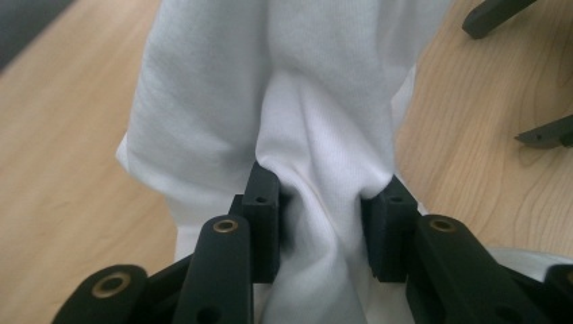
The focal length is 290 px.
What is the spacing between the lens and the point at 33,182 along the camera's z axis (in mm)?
247

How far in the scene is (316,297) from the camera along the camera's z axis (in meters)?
0.078

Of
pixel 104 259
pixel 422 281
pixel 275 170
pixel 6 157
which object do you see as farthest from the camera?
pixel 6 157

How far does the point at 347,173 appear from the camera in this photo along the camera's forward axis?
0.266 feet

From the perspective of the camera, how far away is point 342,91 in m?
0.075

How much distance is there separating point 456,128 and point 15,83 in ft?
1.342

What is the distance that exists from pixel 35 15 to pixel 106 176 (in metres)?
0.246

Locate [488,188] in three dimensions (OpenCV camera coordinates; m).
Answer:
(0.127, 0.017, 0.184)

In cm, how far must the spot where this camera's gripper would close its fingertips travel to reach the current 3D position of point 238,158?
2.9

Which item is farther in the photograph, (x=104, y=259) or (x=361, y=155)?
(x=104, y=259)

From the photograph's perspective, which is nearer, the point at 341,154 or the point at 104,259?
the point at 341,154

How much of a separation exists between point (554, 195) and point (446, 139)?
6.8 centimetres

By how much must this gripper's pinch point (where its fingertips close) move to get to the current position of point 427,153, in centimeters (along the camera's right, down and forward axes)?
(8.6, -1.4, 8.5)

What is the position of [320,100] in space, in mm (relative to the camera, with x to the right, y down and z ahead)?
(9, -17, 80)

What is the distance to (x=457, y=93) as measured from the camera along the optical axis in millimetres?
211

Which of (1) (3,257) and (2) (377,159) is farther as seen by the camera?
(1) (3,257)

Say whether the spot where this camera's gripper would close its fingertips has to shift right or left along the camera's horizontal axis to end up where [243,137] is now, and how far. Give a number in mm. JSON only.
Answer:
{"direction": "left", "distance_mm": 25}

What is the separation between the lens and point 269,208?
7.6 cm

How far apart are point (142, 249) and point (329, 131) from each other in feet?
0.609

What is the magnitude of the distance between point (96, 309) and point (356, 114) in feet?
0.228

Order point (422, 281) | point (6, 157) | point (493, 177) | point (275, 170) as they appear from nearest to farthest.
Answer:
point (422, 281)
point (275, 170)
point (493, 177)
point (6, 157)

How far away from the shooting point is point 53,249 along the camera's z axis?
22.1 cm

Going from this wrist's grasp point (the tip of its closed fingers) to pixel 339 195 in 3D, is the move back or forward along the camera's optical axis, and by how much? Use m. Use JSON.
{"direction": "back", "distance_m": 0.032}

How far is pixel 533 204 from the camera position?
17.6 centimetres

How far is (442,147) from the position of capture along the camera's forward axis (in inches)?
7.82

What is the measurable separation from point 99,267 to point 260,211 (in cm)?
19.5

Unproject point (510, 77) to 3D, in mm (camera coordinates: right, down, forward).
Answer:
(160, -61, 209)
